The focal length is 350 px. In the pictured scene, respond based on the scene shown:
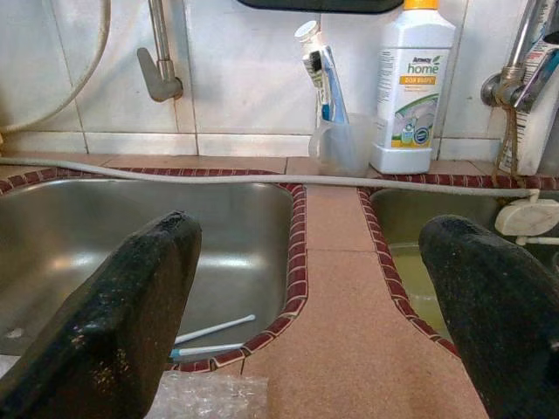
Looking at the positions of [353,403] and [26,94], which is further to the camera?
[26,94]

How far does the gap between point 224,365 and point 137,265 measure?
0.160 m

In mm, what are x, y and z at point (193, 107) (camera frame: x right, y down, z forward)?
(-134, -151, 546)

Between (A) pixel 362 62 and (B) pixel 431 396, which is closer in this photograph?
(B) pixel 431 396

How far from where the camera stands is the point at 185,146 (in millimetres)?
571

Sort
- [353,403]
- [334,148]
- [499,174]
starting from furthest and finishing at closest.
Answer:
[499,174] → [334,148] → [353,403]

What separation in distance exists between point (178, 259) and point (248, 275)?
0.449 m

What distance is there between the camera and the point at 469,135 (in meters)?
0.529

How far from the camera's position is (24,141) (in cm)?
58.5

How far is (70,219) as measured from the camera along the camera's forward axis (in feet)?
1.722

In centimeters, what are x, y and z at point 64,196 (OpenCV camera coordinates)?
(-31.5, -1.2, 51.3)

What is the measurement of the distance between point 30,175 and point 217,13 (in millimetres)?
354

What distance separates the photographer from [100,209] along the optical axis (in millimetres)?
526

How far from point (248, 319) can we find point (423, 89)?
1.197 feet

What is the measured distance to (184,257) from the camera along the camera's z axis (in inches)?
3.39

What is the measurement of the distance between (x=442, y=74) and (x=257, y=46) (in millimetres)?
252

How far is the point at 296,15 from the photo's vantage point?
1.584ft

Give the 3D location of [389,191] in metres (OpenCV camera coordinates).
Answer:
(0.143, -0.018, 0.457)

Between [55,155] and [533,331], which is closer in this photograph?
[533,331]

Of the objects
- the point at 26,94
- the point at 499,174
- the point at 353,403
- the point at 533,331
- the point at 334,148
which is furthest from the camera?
the point at 26,94

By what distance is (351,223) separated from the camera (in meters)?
0.368

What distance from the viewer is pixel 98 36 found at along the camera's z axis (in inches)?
20.07

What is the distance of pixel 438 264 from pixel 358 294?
182mm
